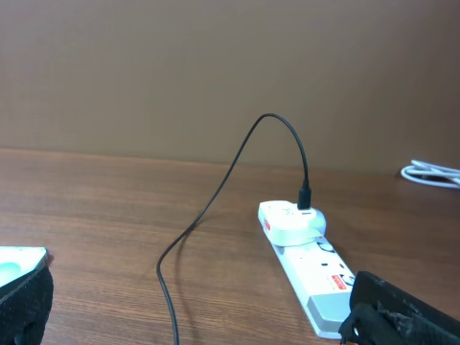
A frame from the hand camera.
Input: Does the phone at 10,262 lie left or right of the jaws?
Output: left
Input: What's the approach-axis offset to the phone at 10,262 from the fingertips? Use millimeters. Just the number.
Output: 204
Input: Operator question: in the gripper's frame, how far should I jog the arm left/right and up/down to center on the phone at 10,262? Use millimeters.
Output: left 221; down 170
